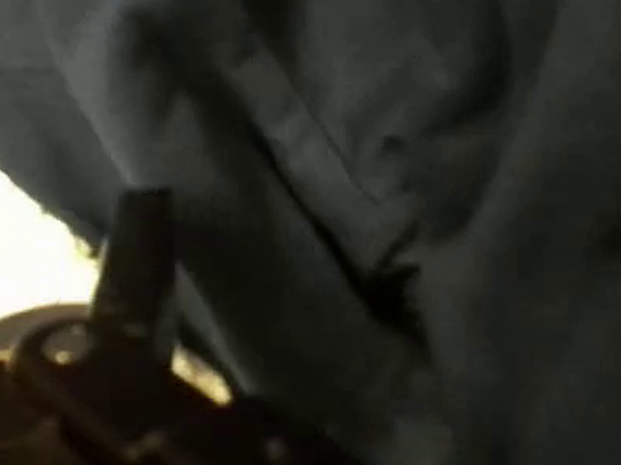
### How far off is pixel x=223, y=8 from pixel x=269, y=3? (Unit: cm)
0.7cm

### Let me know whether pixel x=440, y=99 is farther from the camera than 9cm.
yes

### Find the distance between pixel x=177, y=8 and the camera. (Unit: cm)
16.9cm

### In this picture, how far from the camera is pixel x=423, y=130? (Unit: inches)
6.8in

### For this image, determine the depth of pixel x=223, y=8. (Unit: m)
0.171m

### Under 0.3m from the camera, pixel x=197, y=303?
yes

